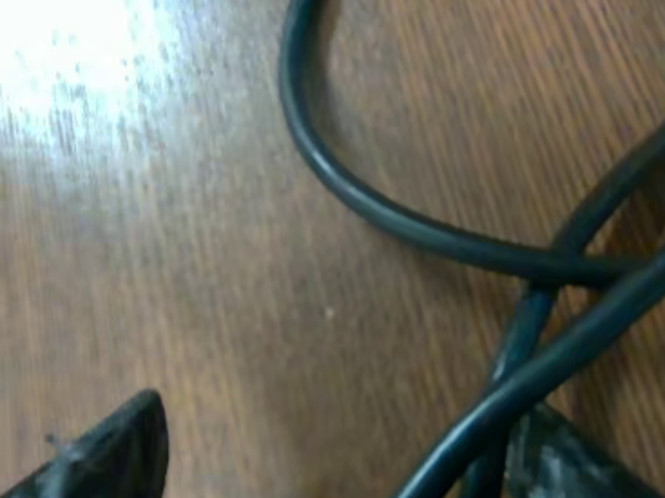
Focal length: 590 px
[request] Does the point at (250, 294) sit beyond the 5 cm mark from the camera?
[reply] yes
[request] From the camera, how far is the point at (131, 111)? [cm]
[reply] Somewhere near 13.9 cm.
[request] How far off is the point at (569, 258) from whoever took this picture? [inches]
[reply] About 4.0 in.
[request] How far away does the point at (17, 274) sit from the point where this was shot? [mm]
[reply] About 136 mm from the camera.
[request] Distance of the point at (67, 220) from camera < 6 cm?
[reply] no
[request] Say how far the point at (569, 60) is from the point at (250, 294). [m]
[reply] Around 0.083 m, point to point.
